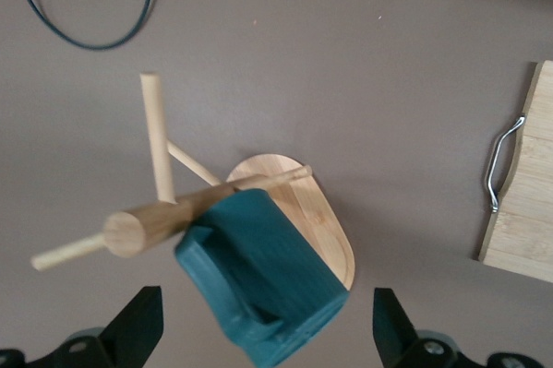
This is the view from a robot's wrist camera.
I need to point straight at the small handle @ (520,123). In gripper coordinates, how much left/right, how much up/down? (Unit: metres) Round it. It's 0.27 metres right and 0.10 metres up in the gripper's frame.
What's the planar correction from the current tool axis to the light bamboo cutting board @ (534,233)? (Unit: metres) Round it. You'd move 0.29 metres right and 0.03 metres down.
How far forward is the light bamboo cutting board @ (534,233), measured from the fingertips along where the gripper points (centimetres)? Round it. 24 centimetres in the pointing direction.
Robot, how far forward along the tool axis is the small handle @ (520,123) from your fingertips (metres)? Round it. Close to 0.25 metres.
